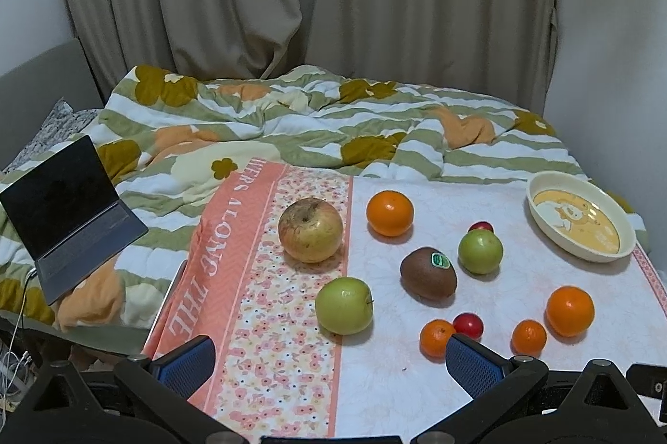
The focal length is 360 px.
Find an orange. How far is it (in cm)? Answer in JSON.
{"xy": [390, 211], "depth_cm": 41.9}
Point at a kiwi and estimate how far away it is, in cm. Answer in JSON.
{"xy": [427, 274], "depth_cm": 35.6}
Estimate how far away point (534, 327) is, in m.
0.310
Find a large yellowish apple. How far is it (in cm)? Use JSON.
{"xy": [310, 228], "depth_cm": 37.6}
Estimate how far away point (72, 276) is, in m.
0.657
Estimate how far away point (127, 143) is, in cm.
91.7
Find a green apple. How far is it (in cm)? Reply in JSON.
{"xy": [342, 302], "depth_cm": 32.2}
